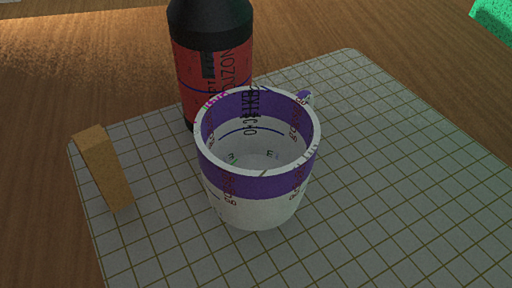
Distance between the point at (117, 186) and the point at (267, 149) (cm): 13
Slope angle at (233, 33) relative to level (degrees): 89
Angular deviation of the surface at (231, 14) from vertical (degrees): 33
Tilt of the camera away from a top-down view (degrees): 42
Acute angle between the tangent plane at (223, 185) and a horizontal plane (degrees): 89
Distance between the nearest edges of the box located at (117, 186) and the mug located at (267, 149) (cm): 6
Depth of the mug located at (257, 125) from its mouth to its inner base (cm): 7
